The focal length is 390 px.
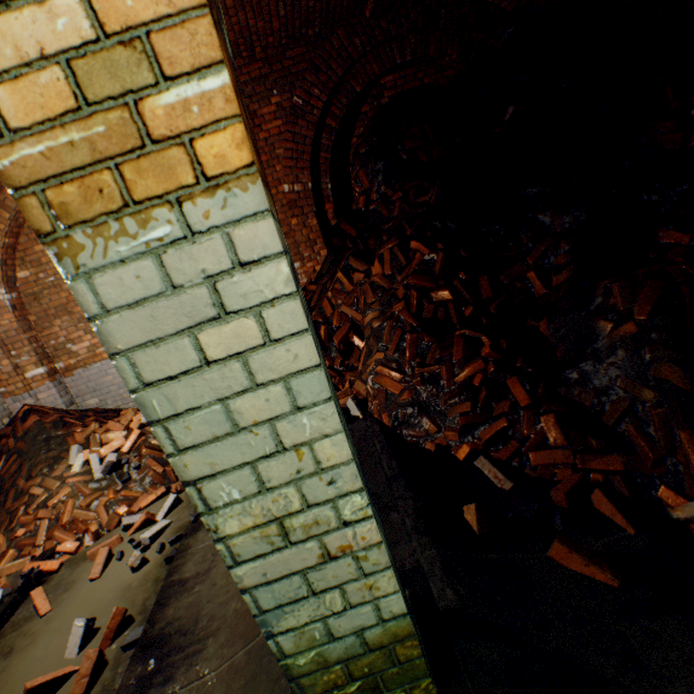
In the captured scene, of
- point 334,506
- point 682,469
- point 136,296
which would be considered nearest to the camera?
point 136,296

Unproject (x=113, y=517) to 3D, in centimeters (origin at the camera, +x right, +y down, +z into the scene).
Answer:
(-267, 195, 439)

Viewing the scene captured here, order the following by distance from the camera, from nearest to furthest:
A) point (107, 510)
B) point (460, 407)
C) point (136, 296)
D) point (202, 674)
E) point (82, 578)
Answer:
point (136, 296)
point (202, 674)
point (460, 407)
point (82, 578)
point (107, 510)

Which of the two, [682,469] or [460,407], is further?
[460,407]

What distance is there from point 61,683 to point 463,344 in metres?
3.94

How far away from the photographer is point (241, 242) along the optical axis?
86 centimetres

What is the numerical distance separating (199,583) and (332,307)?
3394 mm

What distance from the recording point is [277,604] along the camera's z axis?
43.6 inches

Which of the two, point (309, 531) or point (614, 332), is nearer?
point (309, 531)

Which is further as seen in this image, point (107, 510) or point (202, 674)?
point (107, 510)

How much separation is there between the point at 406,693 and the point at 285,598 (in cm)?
57

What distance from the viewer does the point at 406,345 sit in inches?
157

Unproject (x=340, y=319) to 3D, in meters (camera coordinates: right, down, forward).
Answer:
(-0.08, -0.37, 5.06)

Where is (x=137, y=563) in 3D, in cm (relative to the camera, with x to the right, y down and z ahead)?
(-193, 200, 354)

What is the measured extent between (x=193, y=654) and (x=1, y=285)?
19.4 feet

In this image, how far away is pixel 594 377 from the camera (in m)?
2.83

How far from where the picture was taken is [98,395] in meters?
6.43

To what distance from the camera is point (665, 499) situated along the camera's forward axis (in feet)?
7.81

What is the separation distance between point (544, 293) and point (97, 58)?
400 cm

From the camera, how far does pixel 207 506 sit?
1.01 m

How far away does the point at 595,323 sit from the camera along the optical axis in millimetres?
2904

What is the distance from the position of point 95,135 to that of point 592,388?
10.4 feet

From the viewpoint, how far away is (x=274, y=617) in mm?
1117
